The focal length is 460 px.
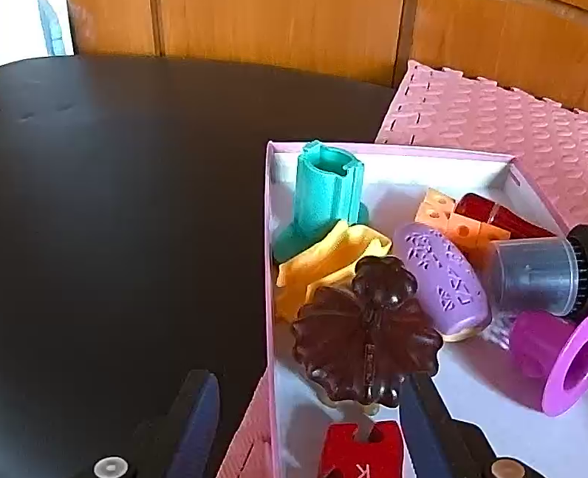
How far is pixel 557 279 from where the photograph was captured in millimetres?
199

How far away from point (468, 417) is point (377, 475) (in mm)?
61

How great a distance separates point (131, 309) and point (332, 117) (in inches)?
11.85

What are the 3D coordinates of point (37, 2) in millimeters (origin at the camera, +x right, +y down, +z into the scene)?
(-721, -671, 1005)

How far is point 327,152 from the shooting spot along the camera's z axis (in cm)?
23.9

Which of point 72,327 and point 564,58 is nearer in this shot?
point 72,327

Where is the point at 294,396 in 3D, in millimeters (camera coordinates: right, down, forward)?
(0, 69, 192)

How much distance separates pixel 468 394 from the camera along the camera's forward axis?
19.5 cm

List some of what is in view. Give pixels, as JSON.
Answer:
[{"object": "pink box", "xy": [483, 435]}]

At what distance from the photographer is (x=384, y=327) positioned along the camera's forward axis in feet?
0.57

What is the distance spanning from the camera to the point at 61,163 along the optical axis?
409 millimetres

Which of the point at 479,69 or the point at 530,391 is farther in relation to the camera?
the point at 479,69

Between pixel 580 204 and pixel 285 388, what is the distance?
0.981 feet

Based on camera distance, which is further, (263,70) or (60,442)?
(263,70)

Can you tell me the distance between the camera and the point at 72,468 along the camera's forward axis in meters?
0.19

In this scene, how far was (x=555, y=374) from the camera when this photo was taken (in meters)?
0.17

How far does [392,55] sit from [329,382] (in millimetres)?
504

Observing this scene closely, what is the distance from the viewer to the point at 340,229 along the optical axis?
23.3cm
